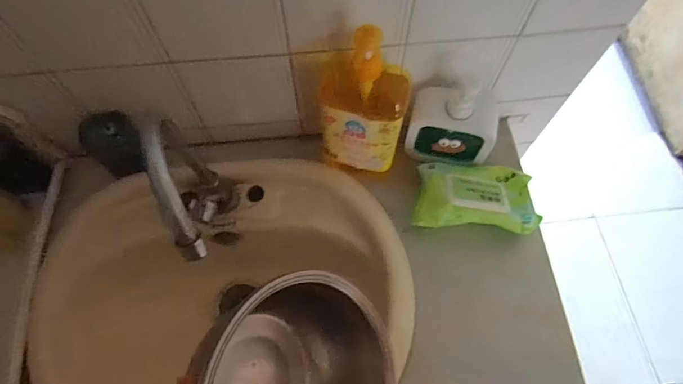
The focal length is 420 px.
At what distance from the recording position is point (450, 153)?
2.040 feet

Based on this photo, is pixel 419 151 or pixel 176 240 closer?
pixel 176 240

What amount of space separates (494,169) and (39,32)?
0.623m

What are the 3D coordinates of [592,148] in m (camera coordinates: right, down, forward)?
(0.983, -0.171, 1.646)

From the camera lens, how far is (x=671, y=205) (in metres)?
1.432

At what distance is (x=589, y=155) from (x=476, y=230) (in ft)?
4.241

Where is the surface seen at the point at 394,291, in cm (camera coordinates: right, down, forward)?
(7.2, 13.7, 57.8)

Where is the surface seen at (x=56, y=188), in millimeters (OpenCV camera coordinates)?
(-429, -6, 632)

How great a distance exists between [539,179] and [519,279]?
1.385 m

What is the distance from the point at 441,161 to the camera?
65.3 cm

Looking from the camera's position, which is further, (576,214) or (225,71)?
(576,214)

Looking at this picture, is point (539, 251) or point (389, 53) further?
point (539, 251)

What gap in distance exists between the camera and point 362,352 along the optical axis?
0.469 m

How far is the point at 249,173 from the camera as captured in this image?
0.637 metres

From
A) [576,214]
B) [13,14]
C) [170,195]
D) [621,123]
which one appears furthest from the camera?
[576,214]

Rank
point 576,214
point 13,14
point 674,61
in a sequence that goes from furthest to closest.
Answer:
1. point 576,214
2. point 674,61
3. point 13,14

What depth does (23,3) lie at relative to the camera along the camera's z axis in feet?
1.513

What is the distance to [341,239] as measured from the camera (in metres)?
0.610

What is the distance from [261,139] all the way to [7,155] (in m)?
0.359

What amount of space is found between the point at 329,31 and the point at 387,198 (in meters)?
0.286

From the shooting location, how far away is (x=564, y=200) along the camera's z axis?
5.883 ft

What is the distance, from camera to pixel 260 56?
63.1 centimetres

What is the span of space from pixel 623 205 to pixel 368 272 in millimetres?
1428
